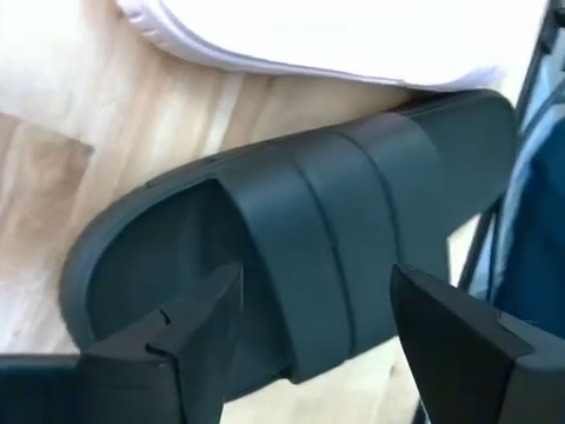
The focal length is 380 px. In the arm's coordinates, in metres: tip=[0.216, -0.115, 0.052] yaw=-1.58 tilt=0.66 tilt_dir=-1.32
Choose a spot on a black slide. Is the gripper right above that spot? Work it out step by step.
Black slide: at (299, 236)
Where the gripper would land: (238, 244)
Gap right in the image ≈ 0.018 m
Gap up in the image ≈ 0.003 m
Image right, in the arm's axes = (cos(yaw), sin(yaw)) = (cos(-1.58), sin(-1.58)) = (-0.009, -1.000)
Image up, in the arm's axes = (-sin(yaw), cos(yaw)) = (1.000, -0.009)
Move = gap right · image right + gap up · image up = 0.018 · (-0.009, -1.000) + 0.003 · (1.000, -0.009) = (0.003, -0.018) m
New position = tip + move = (0.216, -0.115) + (0.003, -0.018) = (0.219, -0.133) m
Length of the move = √(0.003² + (-0.018)²) = 0.018 m
Lined up (within 0.02 m)? 0.018 < 0.02, so yes
